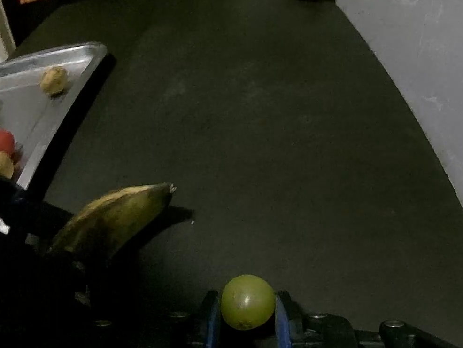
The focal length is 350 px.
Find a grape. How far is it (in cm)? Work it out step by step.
Position in the image: (247, 301)
Edge pixels: (247, 274), (247, 330)
Size in the image = 330 − 274 = 56 px
Actual size ≈ 2.4 cm
Depth = focal length × actual size / size in the image = 350 × 2.4 / 56 = 15.0 cm
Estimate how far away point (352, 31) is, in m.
0.390
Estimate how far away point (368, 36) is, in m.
0.363
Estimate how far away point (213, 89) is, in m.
0.295
